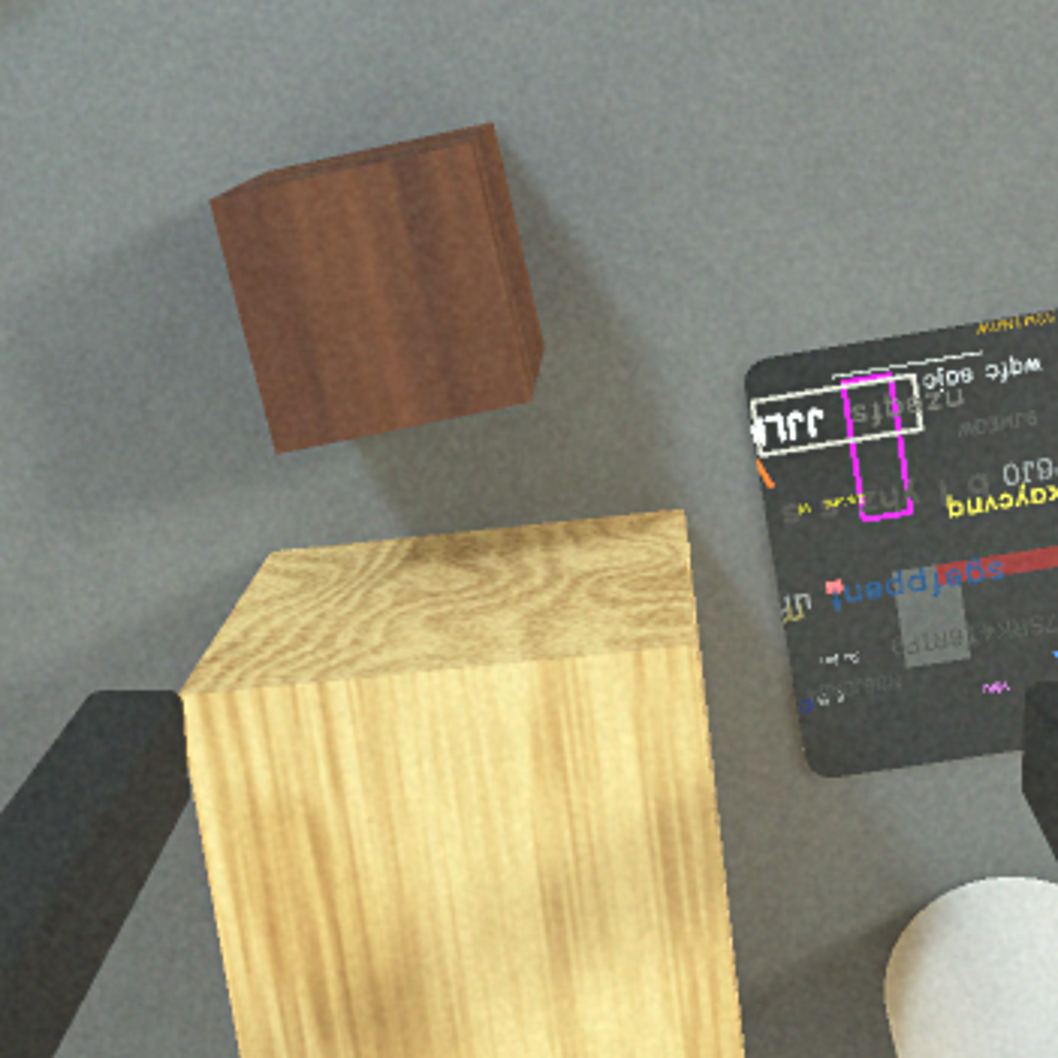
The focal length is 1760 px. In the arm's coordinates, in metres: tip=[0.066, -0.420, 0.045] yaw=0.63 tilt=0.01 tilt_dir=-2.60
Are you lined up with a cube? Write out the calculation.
Cube: pixel (381, 287)
Where the gripper would land: (605, 686)
Error right in the image ≈ -0.023 m
Error up in the image ≈ 0.036 m
Image right, in the arm's axes = (cos(yaw), sin(yaw)) = (cos(0.63), sin(0.63)) = (0.808, 0.589)
Image up, in the arm's axes = (-sin(yaw), cos(yaw)) = (-0.589, 0.808)
Move = error right * image right + error up * image up = -0.023 * (0.808, 0.589) + 0.036 * (-0.589, 0.808) = (-0.040, 0.016) m
Goal = tip + move = (0.066, -0.420) + (-0.040, 0.016) = (0.026, -0.404) m
Length of the move = sqrt((-0.040)^2 + 0.016^2) = 0.043 m
Lined up (within 0.02 m)? 0.043 >= 0.02, so no
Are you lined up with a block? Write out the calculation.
Block: pixel (468, 812)
Where the gripper would land: (605, 686)
Error right in the image ≈ -0.014 m
Error up in the image ≈ -0.014 m
Image right, in the arm's axes = (cos(yaw), sin(yaw)) = (cos(0.63), sin(0.63)) = (0.808, 0.589)
Image up, in the arm's axes = (-sin(yaw), cos(yaw)) = (-0.589, 0.808)
Move = error right * image right + error up * image up = -0.014 * (0.808, 0.589) + (-0.014) * (-0.589, 0.808) = (-0.003, -0.020) m
Goal = tip + move = (0.066, -0.420) + (-0.003, -0.020) = (0.063, -0.440) m
Length of the move = sqrt((-0.003)^2 + (-0.020)^2) = 0.02022 m
Lined up (within 0.02 m)? 0.02022 >= 0.02, so no
